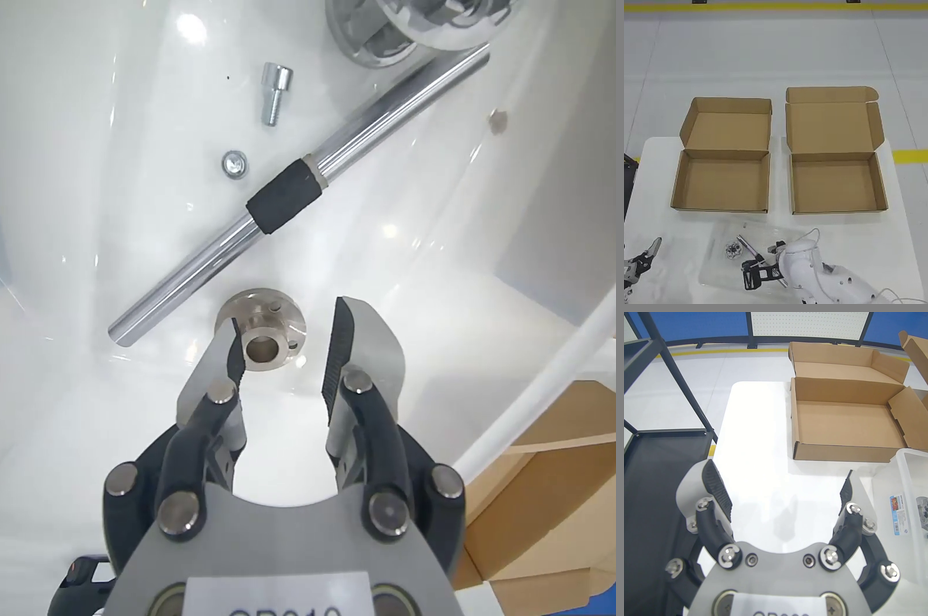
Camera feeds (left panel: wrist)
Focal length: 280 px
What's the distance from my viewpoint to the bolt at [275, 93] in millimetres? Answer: 124
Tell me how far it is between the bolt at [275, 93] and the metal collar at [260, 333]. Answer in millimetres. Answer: 120
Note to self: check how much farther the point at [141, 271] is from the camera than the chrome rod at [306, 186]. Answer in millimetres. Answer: 29
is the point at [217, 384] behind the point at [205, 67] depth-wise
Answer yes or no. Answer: No.
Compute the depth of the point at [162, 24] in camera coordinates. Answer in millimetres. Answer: 105
